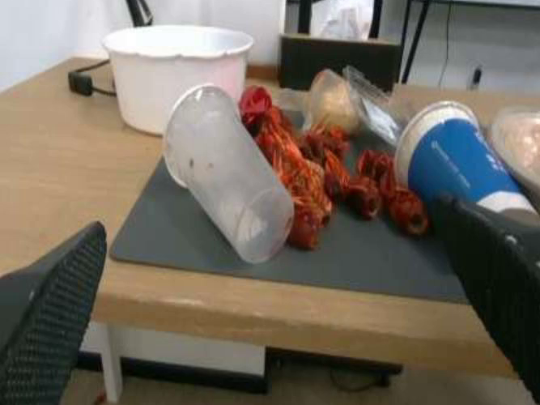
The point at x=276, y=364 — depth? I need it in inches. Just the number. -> 49.6
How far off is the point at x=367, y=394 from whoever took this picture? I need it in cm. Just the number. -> 122.1
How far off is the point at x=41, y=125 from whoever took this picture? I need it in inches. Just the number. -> 20.8
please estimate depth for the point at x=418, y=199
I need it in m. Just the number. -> 0.377
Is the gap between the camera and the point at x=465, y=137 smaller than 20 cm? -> No.
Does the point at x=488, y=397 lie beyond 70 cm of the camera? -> Yes.
